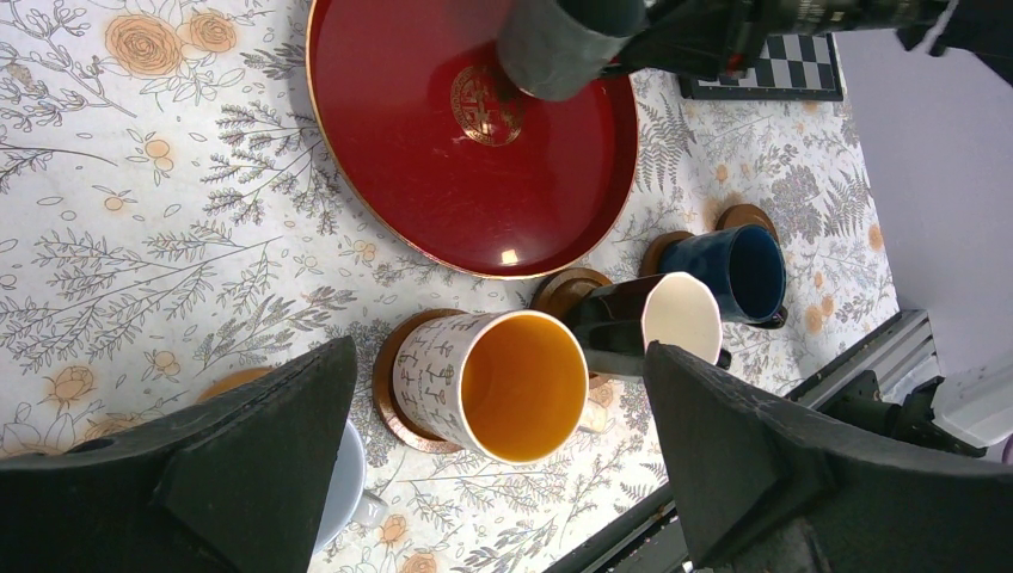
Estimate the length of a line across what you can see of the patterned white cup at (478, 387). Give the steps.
Physical size ≈ 13.1 cm
Endpoints: (394, 387), (587, 387)
Apparent size = 587 - 394 = 193 px
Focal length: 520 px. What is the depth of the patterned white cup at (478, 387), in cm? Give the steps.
Distance = focal length · physical size / apparent size = 520 · 13.1 / 193 = 35.3 cm
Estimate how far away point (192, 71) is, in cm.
33.0
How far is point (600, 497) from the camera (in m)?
0.470
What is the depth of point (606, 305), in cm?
39.6
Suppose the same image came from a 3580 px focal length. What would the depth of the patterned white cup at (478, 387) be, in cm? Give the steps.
Distance = focal length · physical size / apparent size = 3580 · 13.1 / 193 = 243.0 cm
